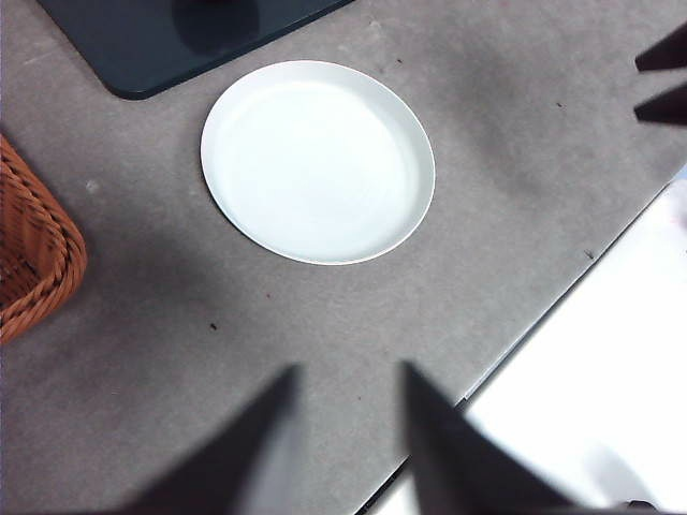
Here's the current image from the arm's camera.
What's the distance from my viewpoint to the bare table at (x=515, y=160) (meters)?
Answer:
0.452 metres
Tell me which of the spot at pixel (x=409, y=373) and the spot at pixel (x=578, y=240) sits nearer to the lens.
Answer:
the spot at pixel (x=409, y=373)
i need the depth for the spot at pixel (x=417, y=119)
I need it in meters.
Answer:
0.416 metres
